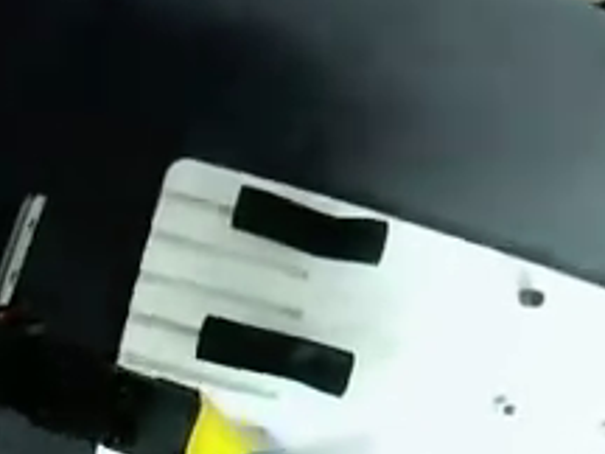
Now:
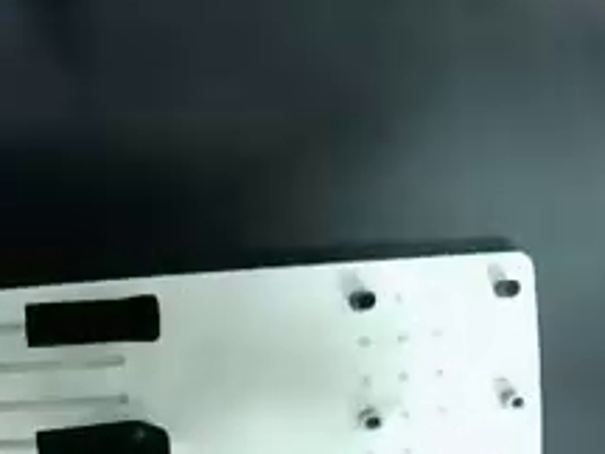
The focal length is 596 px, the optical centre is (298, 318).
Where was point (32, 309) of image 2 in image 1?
[246, 193]
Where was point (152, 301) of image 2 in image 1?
[379, 228]
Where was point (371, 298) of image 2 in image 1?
[539, 298]
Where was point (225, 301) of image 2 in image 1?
[425, 254]
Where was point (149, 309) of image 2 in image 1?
[366, 235]
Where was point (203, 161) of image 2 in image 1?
[431, 122]
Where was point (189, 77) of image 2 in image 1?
[437, 44]
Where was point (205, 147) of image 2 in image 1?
[437, 111]
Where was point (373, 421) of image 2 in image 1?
[508, 409]
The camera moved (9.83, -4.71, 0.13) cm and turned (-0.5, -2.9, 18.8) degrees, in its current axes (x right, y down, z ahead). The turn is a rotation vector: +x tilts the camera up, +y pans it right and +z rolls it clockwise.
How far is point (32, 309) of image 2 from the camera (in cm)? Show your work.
Same point in image 1: (246, 193)
Lens distortion: too large to triangulate
Estimated depth ~ 25.9 cm
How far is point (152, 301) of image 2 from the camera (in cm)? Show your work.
Same point in image 1: (379, 228)
Lens distortion: small
With the camera's turn undone = (379, 228) rotated by (0.5, 2.9, -18.8) degrees = (375, 196)
Shift in x = 375 - 152 = 223 px
Pixels from centre = 375 - 298 = 77 px
Depth = (focal length * move right - pixels from centre * move ahead) / shift = (596 * 9.83 - 77 * 0.13) / 223 = (5858.68 - 10.01) / 223 = 5848.67 / 223 = 26.2 cm
